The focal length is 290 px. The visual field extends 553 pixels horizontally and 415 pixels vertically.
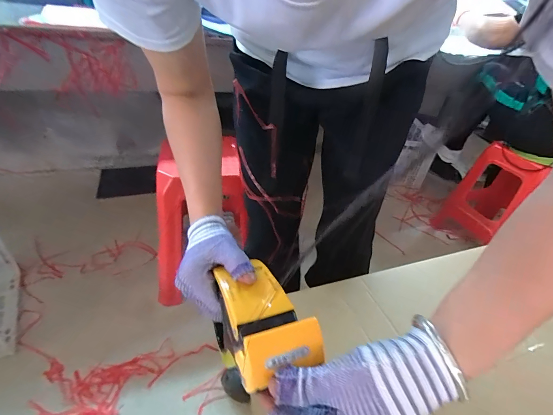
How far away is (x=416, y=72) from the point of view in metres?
0.470

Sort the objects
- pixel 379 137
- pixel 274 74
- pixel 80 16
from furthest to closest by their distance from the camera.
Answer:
pixel 80 16
pixel 379 137
pixel 274 74

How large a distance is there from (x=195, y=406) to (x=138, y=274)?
0.633 m

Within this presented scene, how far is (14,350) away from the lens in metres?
0.875

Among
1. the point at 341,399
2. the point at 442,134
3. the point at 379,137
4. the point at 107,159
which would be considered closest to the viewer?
the point at 341,399

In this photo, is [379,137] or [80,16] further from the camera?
[80,16]

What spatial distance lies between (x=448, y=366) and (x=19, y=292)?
136.4 cm

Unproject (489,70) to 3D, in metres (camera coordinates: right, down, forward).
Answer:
(0.896, -0.575, 1.213)

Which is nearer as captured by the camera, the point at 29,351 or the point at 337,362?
the point at 337,362

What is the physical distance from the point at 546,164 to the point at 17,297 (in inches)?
77.76

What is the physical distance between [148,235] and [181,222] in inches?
22.02

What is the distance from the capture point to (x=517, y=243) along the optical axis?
23.7 centimetres

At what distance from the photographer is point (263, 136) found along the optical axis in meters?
0.503

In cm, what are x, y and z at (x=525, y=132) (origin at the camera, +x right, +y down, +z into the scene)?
(102.7, -30.7, 118.6)

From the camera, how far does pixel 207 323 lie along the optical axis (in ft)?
2.936

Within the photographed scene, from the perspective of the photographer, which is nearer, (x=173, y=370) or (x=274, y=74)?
(x=274, y=74)

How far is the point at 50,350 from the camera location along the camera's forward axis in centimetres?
93.2

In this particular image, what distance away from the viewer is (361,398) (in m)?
0.189

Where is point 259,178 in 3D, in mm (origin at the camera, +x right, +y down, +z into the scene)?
(-32, -53, 529)

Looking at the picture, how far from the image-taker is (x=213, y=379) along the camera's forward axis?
786mm

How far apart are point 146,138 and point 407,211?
1511mm

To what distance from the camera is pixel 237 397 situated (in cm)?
75.7

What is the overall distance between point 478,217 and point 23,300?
185.6 centimetres
